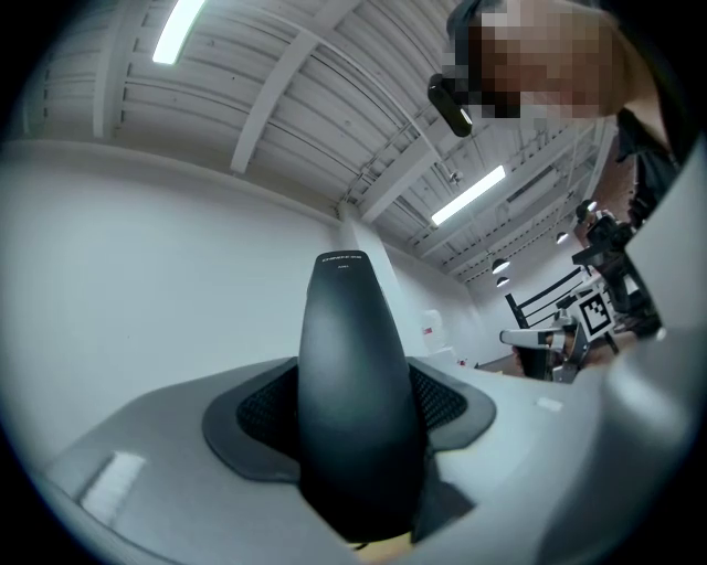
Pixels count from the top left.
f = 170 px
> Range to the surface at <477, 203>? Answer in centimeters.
275 centimeters
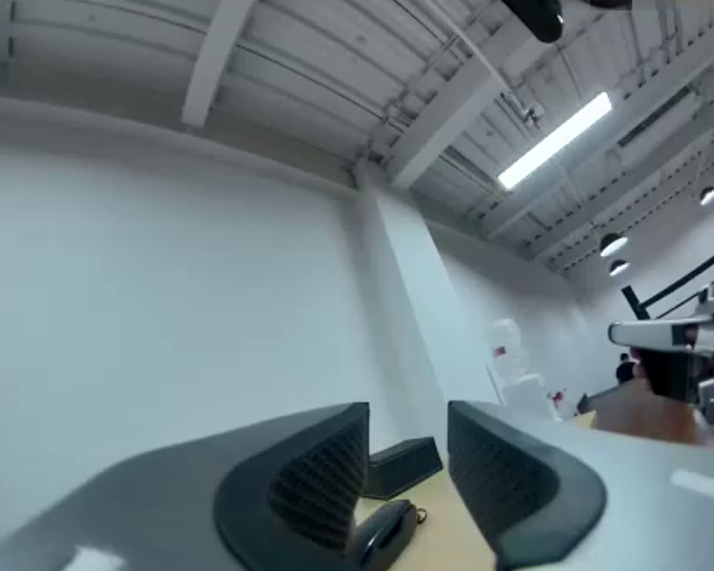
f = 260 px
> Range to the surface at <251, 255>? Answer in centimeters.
147 centimeters
